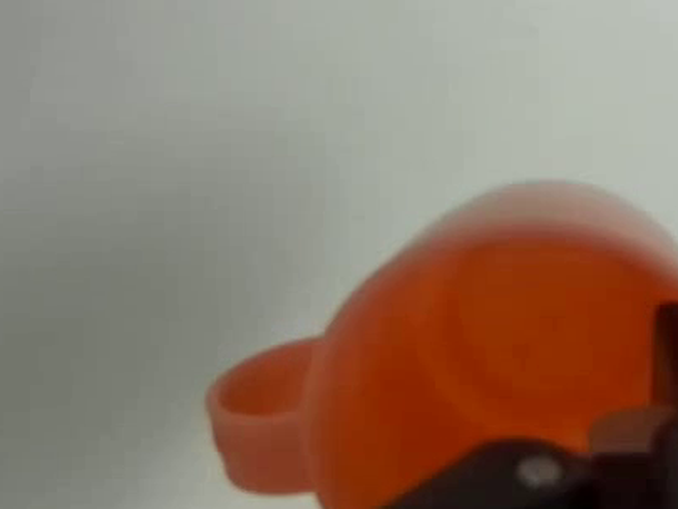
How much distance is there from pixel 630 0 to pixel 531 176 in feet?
0.15

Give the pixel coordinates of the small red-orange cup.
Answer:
[487,325]

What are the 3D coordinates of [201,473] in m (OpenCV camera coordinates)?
(-0.032, 0.052, 0.300)

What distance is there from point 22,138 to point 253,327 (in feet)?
0.21

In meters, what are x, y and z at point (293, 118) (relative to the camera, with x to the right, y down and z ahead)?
(-0.009, -0.029, 0.267)

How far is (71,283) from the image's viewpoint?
0.28 metres

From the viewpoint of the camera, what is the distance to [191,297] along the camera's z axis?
282mm

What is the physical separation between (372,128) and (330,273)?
0.117ft

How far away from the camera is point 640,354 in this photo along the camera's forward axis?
18.0cm

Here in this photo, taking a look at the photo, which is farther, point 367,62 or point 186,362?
point 186,362

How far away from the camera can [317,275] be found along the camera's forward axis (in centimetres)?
28.1

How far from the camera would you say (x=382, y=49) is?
0.26 m

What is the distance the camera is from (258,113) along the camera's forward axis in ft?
0.87

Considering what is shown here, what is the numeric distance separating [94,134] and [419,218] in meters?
0.07

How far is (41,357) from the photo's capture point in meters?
0.29

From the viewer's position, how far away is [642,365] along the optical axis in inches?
7.10
